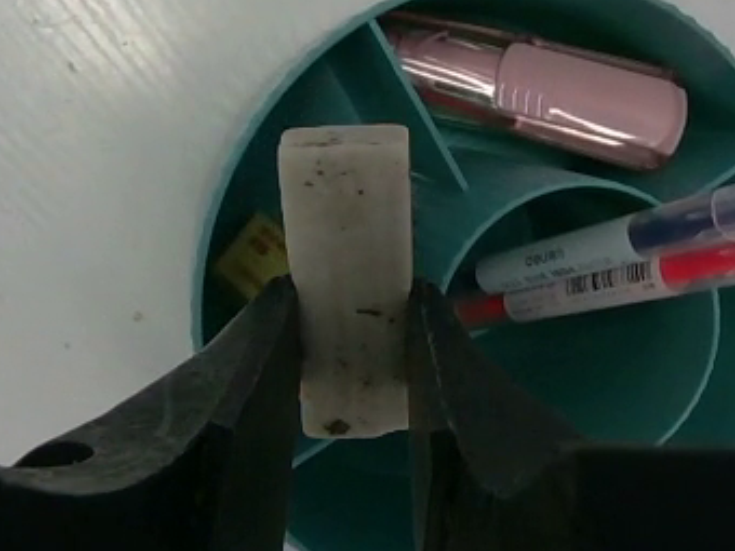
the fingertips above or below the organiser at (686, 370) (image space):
above
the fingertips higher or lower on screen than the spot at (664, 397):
higher
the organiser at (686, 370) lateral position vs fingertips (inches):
right: 2.7
